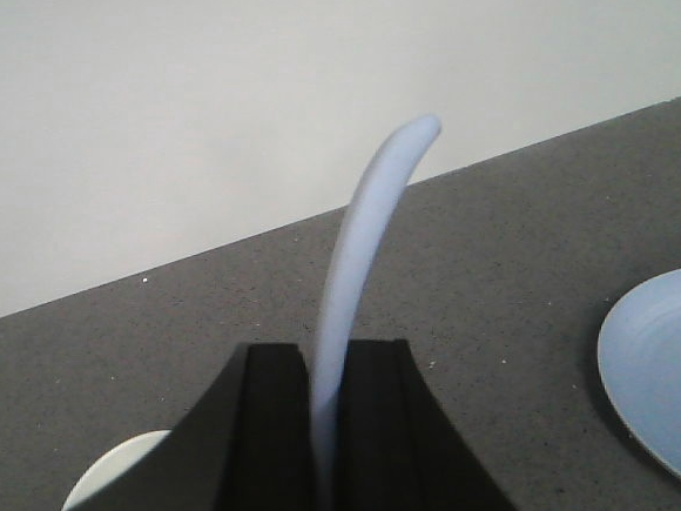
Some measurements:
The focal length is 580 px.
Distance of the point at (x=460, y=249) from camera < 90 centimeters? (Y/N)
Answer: Y
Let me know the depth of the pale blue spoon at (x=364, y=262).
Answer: The camera is 11.1 centimeters from the pale blue spoon at (x=364, y=262).
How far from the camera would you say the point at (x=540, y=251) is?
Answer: The camera is 58.1 centimeters from the point at (x=540, y=251).
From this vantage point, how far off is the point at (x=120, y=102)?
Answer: About 57.3 centimeters.
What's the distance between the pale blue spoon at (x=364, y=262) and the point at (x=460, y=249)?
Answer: Roughly 51.2 centimeters in a straight line.
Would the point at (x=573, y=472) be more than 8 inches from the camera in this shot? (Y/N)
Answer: Y
